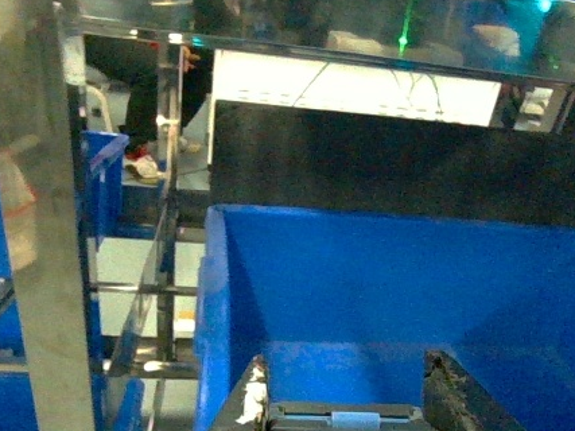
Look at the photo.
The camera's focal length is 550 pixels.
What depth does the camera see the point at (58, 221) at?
About 28.1 centimeters.

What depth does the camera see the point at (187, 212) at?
About 112.1 centimeters.

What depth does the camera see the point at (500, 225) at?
About 60.5 centimeters.

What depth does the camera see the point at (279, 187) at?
About 57.3 centimeters.

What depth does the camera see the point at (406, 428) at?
About 8.6 centimeters.

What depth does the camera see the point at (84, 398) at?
About 34.1 centimeters.

